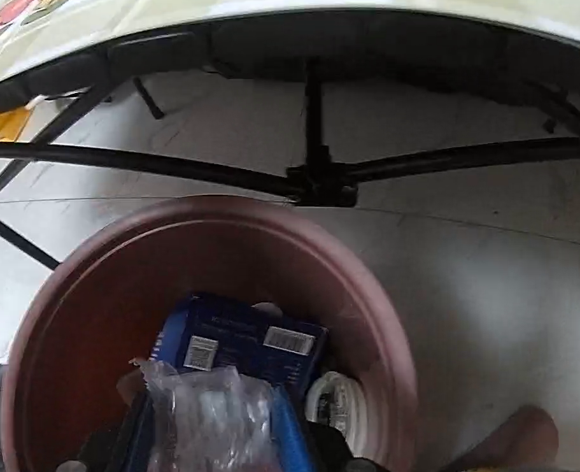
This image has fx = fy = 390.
Estimate the camera's range to point column 132, row 38. A rough figure will do.

Around 77 mm.

Check whether the distance from the camera to point column 282, row 127 exceeds 1000 mm.

no

Say the depth of point column 508, row 318. A rough figure will do.

Its depth is about 499 mm.

What's the spatial distance between point column 253, row 243 and point column 508, row 318? A rough figure will do.

The distance is about 434 mm.

Point column 253, row 243 and point column 195, row 4: which is further from the camera?

Point column 253, row 243, by depth.

Tell me the distance between the camera and point column 410, row 307. A rough figure will do.

Estimated at 531 mm.

